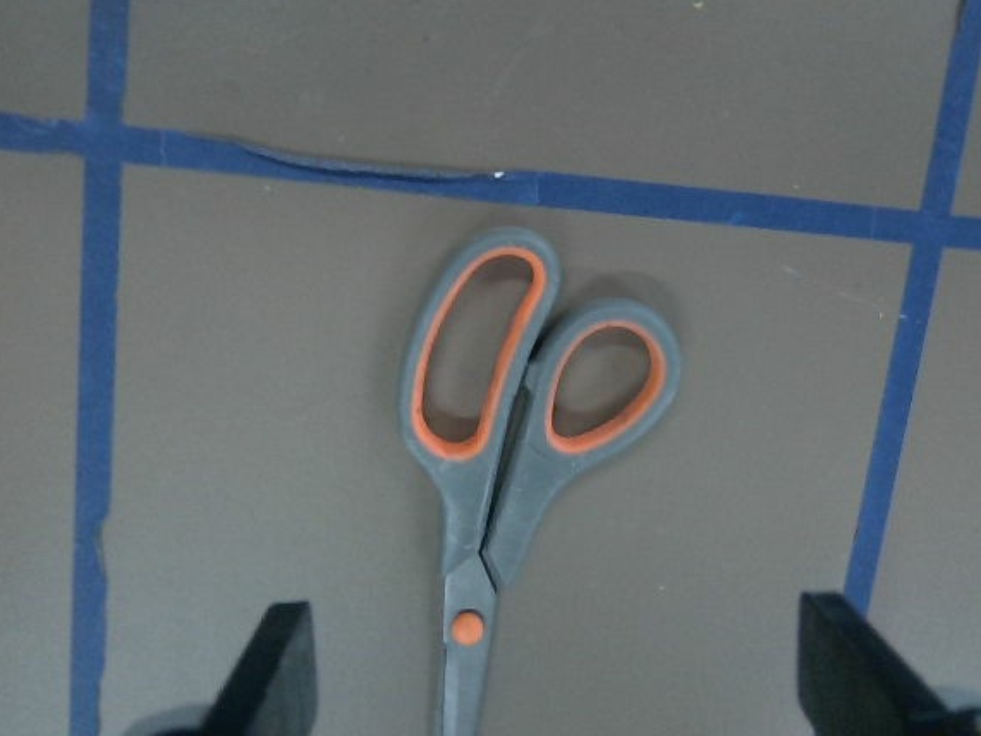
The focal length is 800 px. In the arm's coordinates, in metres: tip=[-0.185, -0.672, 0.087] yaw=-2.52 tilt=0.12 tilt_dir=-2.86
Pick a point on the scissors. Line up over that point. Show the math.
Scissors: pixel (516, 444)
Spot straight below the gripper: (505, 489)
Gap right in the picture ≈ 0.004 m
Gap up in the picture ≈ 0.013 m
Picture right, in the arm's axes = (cos(yaw), sin(yaw)) = (cos(-2.52), sin(-2.52)) = (-0.813, -0.582)
Picture up, in the arm's axes = (-sin(yaw), cos(yaw)) = (0.582, -0.813)
Move = gap right × picture right + gap up × picture up = 0.004 × (-0.813, -0.582) + 0.013 × (0.582, -0.813) = (0.004, -0.013) m
New position = tip + move = (-0.185, -0.672) + (0.004, -0.013) = (-0.181, -0.685) m
Distance to move = √(0.004² + (-0.013)²) = 0.014 m
Lined up to begin with (within 0.02 m)? 0.014 < 0.02, so yes
